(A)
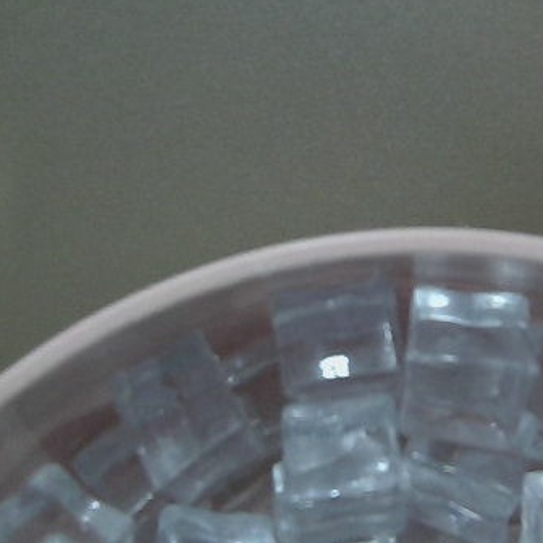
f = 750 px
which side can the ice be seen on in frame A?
Right
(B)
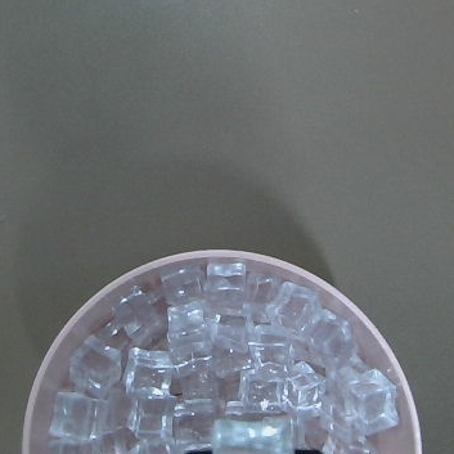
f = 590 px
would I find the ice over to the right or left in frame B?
Left
